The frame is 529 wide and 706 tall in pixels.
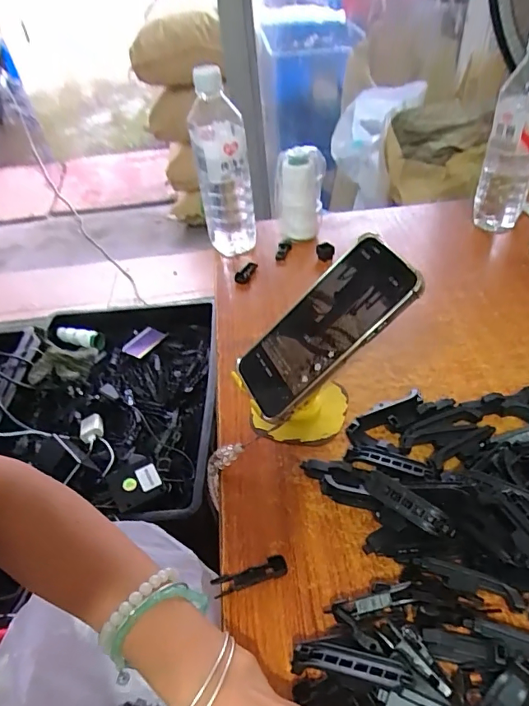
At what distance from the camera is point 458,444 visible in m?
0.379

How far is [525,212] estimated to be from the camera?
0.698 m

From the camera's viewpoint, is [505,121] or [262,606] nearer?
[262,606]

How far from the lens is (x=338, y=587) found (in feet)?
1.006

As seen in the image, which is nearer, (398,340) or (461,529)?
(461,529)

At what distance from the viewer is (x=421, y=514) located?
1.025 feet

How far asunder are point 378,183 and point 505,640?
36.16 inches

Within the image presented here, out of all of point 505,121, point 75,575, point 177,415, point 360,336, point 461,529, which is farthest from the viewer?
point 177,415

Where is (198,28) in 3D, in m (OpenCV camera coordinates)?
(-0.204, -1.032, 1.679)

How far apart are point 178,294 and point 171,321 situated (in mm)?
722

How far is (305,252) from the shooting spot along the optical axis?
684 millimetres

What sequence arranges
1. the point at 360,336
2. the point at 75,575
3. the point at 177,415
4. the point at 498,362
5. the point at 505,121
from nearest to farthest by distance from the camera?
1. the point at 75,575
2. the point at 360,336
3. the point at 498,362
4. the point at 505,121
5. the point at 177,415

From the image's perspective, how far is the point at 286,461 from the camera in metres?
0.401

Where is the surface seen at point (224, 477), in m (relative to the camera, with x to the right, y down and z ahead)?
(-0.035, 0.110, 0.393)

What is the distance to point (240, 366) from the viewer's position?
1.379ft

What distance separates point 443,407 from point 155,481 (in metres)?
0.485

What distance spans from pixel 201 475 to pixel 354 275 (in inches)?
19.05

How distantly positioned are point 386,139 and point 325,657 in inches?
35.85

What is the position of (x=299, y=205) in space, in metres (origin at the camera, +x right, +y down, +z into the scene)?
(0.051, -0.204, 0.684)

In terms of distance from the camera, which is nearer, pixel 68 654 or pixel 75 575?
pixel 75 575

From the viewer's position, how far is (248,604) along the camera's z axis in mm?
306

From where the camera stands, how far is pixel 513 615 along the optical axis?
27.7cm
